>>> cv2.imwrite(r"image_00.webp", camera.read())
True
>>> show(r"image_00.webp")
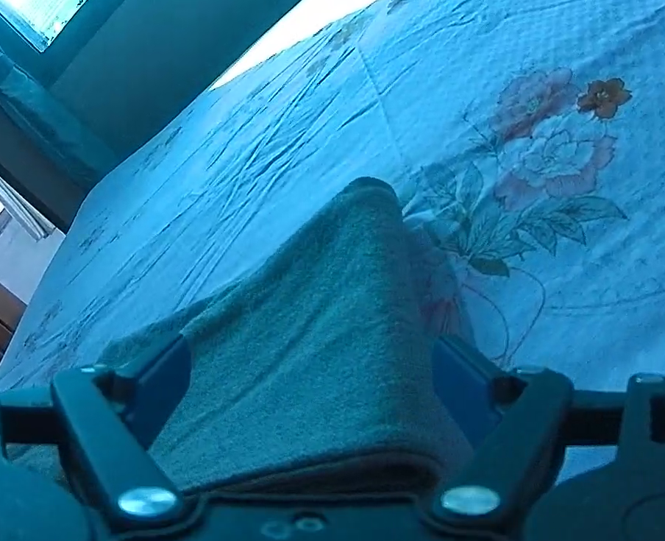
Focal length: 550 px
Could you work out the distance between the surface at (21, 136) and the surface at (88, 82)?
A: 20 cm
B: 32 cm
B
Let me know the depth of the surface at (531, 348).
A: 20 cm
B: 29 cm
A
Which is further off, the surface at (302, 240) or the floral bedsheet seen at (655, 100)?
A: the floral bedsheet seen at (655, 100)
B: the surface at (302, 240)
B
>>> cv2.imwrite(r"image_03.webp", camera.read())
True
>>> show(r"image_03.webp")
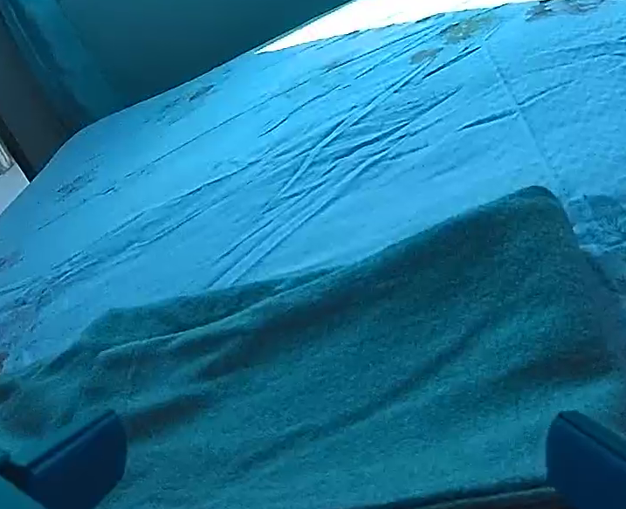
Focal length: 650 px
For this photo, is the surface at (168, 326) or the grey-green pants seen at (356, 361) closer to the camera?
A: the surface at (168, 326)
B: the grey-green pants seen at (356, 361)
B
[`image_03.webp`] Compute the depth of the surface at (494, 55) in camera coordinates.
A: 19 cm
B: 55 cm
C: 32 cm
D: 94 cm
B
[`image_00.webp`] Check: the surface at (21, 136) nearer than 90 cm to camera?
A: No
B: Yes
A
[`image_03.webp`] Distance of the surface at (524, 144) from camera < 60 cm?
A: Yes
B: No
A
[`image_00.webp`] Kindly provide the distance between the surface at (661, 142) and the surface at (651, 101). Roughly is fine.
3 cm
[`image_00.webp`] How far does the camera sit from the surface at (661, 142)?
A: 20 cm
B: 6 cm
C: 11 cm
A
